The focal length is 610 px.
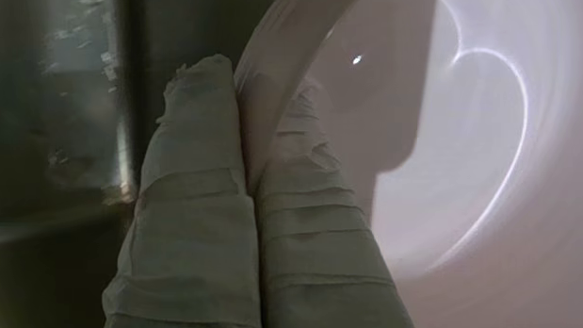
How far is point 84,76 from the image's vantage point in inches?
15.93

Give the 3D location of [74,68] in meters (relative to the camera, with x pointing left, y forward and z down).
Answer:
(0.150, 0.400, -0.066)

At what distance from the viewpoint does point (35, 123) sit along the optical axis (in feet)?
1.309

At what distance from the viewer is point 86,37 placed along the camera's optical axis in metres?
0.394

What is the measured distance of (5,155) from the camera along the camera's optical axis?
39.6 centimetres

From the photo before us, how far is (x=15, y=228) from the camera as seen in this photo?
1.363ft

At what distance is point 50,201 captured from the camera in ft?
1.384

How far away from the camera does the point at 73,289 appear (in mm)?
395

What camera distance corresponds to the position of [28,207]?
0.416 m

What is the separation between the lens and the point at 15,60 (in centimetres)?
37.7

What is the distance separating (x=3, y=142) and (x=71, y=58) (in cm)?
7.5

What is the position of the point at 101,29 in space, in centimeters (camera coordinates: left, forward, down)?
(13.1, 39.7, -9.2)

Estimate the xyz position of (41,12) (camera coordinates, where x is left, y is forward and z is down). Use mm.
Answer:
(164, 372, -100)
